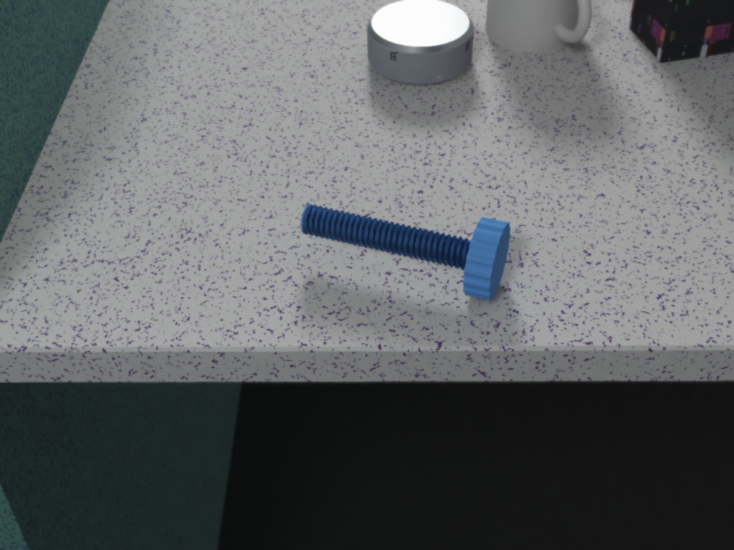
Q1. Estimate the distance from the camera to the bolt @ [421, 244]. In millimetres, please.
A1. 596

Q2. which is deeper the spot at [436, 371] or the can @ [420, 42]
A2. can @ [420, 42]

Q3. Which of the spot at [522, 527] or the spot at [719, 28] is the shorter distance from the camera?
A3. spot at [719, 28]

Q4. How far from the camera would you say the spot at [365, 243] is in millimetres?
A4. 608

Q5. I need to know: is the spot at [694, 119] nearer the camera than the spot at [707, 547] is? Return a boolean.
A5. true

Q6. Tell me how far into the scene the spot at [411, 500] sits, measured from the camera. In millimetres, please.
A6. 1509

